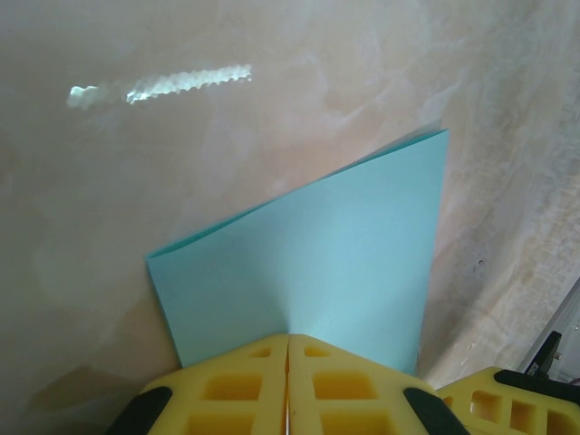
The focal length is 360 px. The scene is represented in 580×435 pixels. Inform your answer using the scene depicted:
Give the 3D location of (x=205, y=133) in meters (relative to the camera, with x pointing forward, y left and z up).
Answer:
(0.060, 0.013, 0.015)

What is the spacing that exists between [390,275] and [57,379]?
0.095 m

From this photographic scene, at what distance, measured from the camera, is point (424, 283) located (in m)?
0.139

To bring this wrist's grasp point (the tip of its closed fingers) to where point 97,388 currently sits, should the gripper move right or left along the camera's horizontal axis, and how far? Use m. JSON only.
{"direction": "left", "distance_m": 0.034}

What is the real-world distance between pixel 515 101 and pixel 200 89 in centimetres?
14.1

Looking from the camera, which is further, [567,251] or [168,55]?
[567,251]

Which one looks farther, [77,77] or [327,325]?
[327,325]

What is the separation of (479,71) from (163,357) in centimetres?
12.6

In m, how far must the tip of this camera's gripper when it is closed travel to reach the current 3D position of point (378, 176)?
0.052

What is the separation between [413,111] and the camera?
0.098 metres

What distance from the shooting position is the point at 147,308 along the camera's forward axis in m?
0.063

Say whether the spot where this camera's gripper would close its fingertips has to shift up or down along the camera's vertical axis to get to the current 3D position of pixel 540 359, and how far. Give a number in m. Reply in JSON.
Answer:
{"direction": "down", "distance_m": 0.132}

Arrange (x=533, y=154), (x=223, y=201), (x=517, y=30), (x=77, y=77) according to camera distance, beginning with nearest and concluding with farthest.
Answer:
(x=77, y=77) < (x=223, y=201) < (x=517, y=30) < (x=533, y=154)

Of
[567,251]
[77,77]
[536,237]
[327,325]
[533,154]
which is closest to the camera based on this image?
[77,77]

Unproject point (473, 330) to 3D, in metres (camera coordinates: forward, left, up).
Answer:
(0.209, -0.112, -0.065)

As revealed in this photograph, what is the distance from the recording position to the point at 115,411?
0.066 m

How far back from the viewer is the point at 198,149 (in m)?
0.060

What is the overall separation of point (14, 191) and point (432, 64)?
10.0 cm

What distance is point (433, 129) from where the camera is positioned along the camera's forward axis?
0.355 feet

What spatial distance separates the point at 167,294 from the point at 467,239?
0.449 feet

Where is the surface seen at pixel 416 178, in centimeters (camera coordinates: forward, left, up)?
(11.0, -4.1, 1.3)

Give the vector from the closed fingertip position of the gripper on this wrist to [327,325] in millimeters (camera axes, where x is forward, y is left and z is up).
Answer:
(9, -12, 4)

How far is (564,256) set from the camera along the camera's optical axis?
342mm

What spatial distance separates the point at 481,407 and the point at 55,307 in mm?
149

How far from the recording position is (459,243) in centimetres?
15.1

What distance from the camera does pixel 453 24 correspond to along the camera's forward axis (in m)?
0.098

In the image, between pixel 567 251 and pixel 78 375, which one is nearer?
pixel 78 375
